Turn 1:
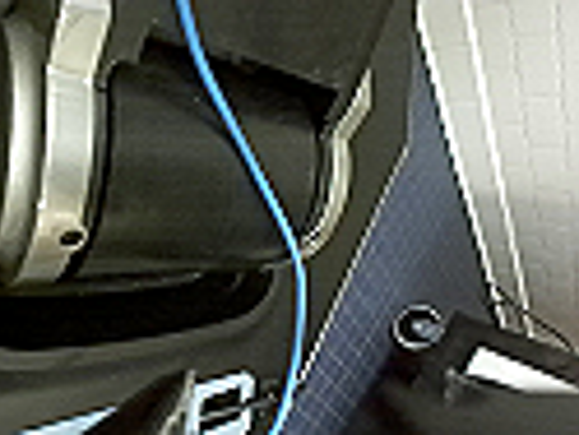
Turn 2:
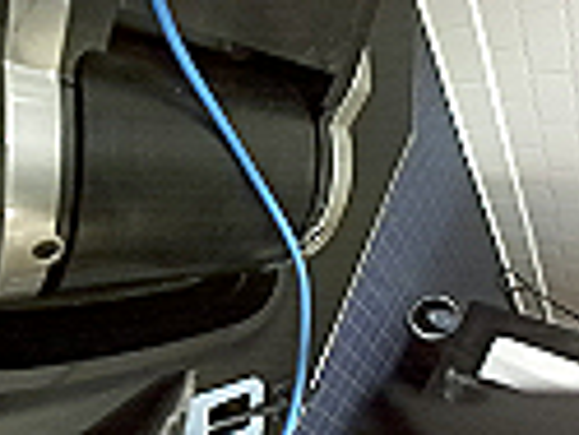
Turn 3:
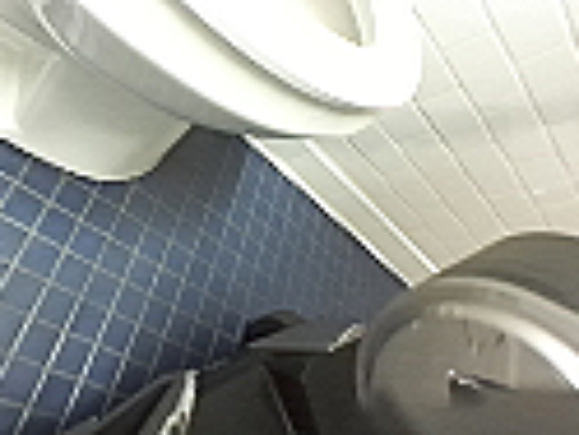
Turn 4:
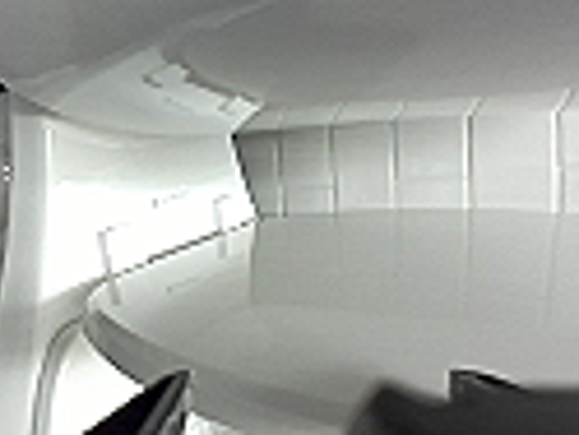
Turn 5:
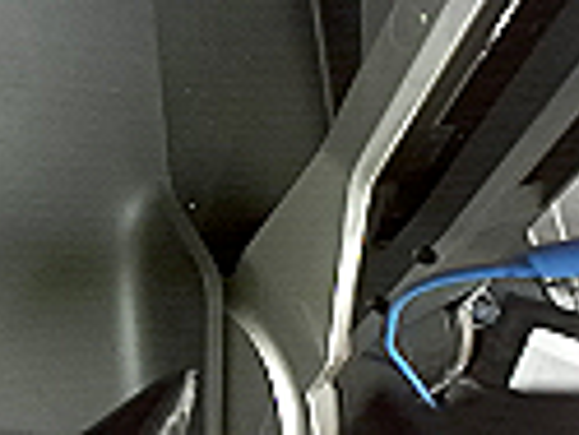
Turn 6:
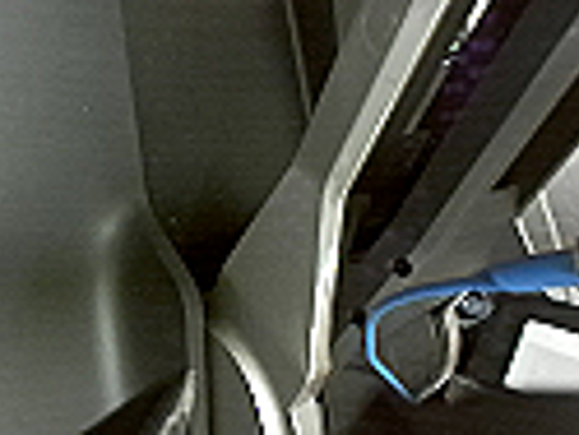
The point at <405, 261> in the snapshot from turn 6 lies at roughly 18 centimetres from the camera.
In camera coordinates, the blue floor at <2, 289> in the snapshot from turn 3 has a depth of 52 centimetres.
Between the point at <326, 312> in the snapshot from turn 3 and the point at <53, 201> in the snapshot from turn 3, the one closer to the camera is the point at <53, 201> in the snapshot from turn 3.
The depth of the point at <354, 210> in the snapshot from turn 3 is 96 centimetres.
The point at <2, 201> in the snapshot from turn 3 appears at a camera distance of 55 centimetres.
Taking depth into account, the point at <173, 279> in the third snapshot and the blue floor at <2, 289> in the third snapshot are 27 centimetres apart.
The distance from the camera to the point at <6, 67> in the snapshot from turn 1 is 14 centimetres.
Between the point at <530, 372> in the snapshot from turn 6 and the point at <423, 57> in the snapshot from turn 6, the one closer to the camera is the point at <423, 57> in the snapshot from turn 6.
